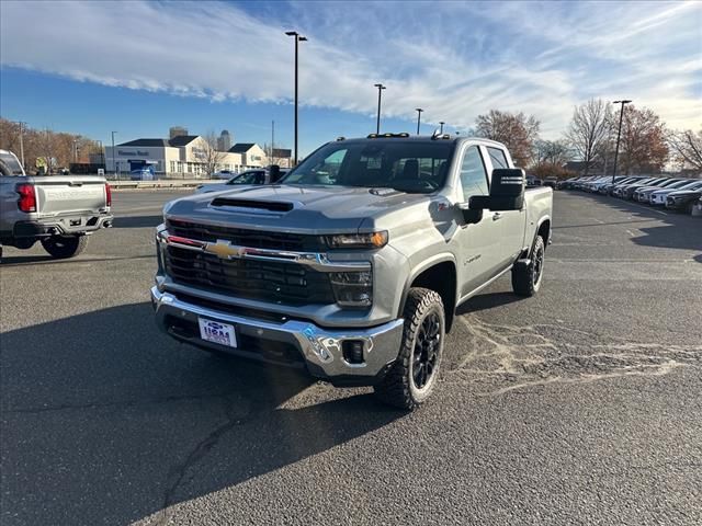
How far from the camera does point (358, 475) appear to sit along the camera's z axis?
8.79 ft

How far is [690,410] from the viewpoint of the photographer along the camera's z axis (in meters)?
3.44

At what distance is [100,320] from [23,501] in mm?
3017

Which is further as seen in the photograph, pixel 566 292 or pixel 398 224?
pixel 566 292

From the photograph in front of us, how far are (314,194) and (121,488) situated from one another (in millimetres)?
2098

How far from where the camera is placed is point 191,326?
10.4 ft

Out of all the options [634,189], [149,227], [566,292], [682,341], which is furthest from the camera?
[634,189]

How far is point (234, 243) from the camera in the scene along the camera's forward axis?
9.64 ft

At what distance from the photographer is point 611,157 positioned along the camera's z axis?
73812mm

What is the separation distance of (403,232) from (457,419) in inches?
53.4

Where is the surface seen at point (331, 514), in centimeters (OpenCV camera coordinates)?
(-9, 124, 237)

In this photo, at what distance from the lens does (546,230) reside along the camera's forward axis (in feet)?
22.7

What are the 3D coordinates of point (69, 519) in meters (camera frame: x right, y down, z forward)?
(-1.34, 1.23, 2.30)

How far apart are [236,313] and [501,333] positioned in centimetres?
309

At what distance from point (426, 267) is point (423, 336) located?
52 cm

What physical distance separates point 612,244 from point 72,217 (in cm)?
1169

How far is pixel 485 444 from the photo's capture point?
9.78 ft

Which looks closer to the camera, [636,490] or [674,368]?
[636,490]

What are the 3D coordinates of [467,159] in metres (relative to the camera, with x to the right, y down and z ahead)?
(1.05, -0.93, 4.32)

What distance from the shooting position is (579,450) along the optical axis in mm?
2932

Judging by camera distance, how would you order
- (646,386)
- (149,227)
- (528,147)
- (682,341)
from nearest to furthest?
(646,386)
(682,341)
(149,227)
(528,147)

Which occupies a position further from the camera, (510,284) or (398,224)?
(510,284)

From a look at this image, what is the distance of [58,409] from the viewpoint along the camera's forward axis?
131 inches
